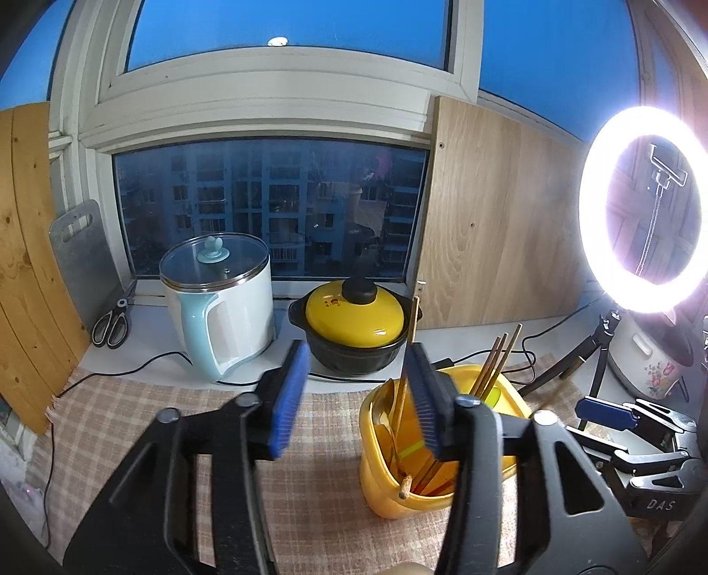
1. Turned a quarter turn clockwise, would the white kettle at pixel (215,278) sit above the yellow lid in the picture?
yes
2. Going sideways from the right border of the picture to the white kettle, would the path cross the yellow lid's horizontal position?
yes
